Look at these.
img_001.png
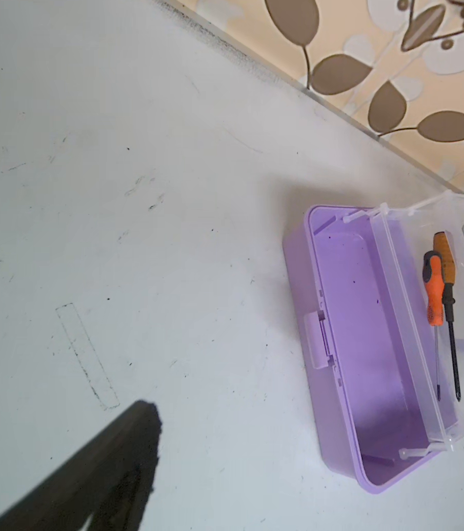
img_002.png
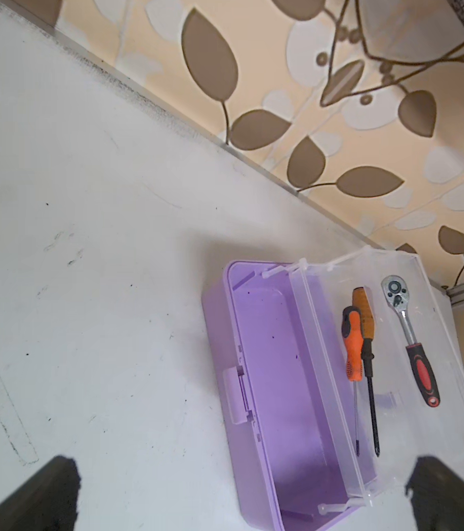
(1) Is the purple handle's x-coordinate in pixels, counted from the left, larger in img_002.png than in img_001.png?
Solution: No
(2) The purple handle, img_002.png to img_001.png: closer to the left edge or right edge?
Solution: Right edge
